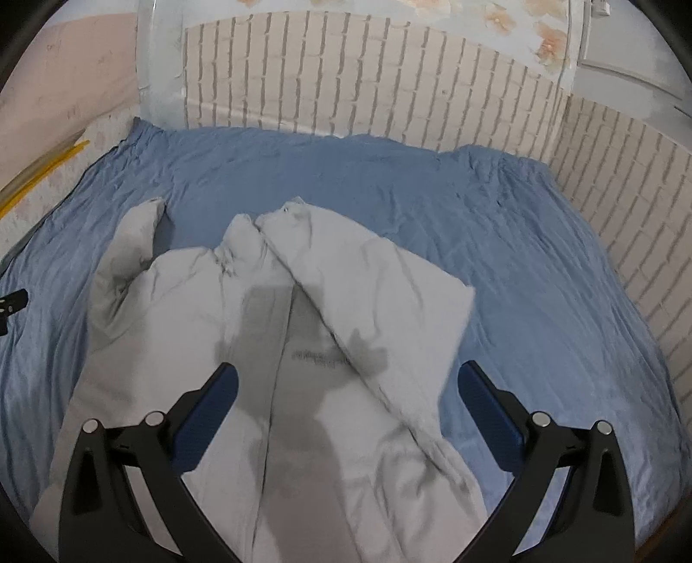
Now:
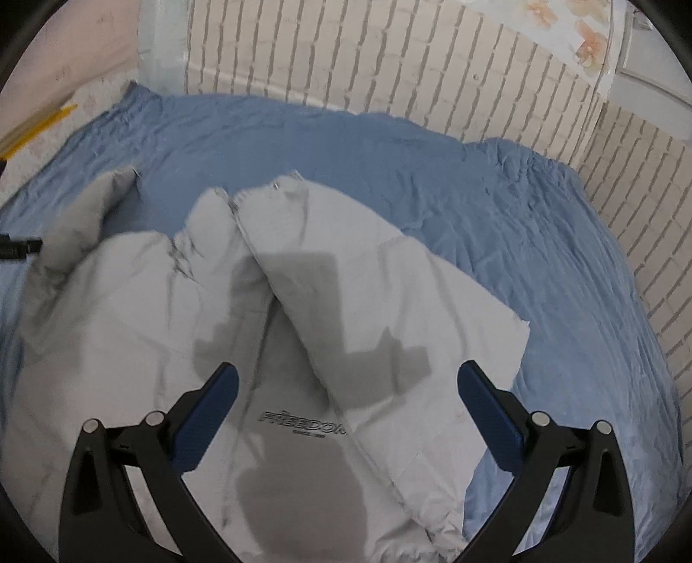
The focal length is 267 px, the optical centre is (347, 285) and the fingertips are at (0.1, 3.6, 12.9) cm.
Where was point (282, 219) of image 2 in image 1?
[294, 233]
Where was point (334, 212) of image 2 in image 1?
[330, 226]
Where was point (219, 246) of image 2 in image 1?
[254, 253]
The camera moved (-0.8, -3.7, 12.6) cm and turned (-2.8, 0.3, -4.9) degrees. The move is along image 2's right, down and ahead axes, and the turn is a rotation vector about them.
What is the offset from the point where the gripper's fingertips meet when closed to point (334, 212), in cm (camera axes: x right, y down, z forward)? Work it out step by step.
Same point in image 1: (330, 226)
Lens distortion: small
Corrected for the turn = (330, 226) rotated by (2.8, -0.3, 4.9) degrees = (334, 211)
Disparity in y = 211 − 212 = -1 px, too small to triangulate
Estimated depth ≈ 25.8 cm
Right of the camera ≈ -1.3 cm
Down from the camera ≈ -7.3 cm
From the fingertips = (right, down, depth) − fingertips = (-1.3, -7.3, 25.8) − (0.1, 3.6, 12.9) = (-1.4, -10.9, 12.9) cm
Would the fingertips close on that exact spot? no
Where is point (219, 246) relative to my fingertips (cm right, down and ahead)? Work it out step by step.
Same point in image 1: (254, 253)
Lens distortion: too large to triangulate
Estimated depth ≈ 24.5 cm
Right of the camera ≈ -12.9 cm
Down from the camera ≈ -4.0 cm
From the fingertips = (right, down, depth) − fingertips = (-12.9, -4.0, 24.5) − (0.1, 3.6, 12.9) = (-13.0, -7.6, 11.6) cm
Would the fingertips close on that exact spot? no
